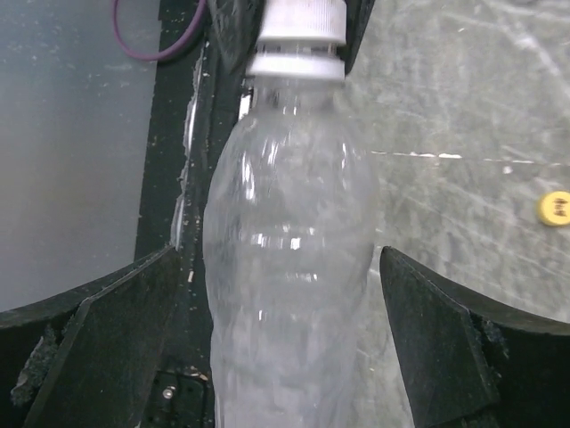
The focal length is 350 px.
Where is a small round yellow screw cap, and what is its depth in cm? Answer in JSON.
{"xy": [553, 207], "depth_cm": 30.0}
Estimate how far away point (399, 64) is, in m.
0.347
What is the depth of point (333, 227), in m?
0.112
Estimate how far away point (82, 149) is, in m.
0.419
